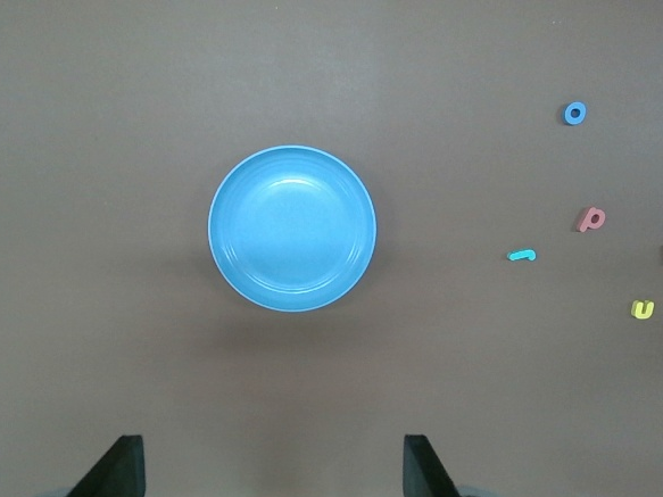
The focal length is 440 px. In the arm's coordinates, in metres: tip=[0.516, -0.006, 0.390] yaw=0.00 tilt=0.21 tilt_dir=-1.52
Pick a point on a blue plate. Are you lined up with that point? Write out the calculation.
Blue plate: at (292, 215)
Where the gripper would land: (290, 235)
Error right in the picture ≈ 0.004 m
Error up in the picture ≈ 0.024 m
Picture right, in the arm's axes = (cos(yaw), sin(yaw)) = (cos(0.00), sin(0.00)) = (1.000, 0.000)
Picture up, in the arm's axes = (-sin(yaw), cos(yaw)) = (0.000, 1.000)
Move = error right × picture right + error up × picture up = 0.004 × (1.000, 0.000) + 0.024 × (0.000, 1.000) = (0.004, 0.024) m
Goal = tip + move = (0.516, -0.006) + (0.004, 0.024) = (0.520, 0.018) m
Distance to move = √(0.004² + 0.024²) = 0.024 m
Lined up (within 0.02 m)? 0.024 ≥ 0.02, so no
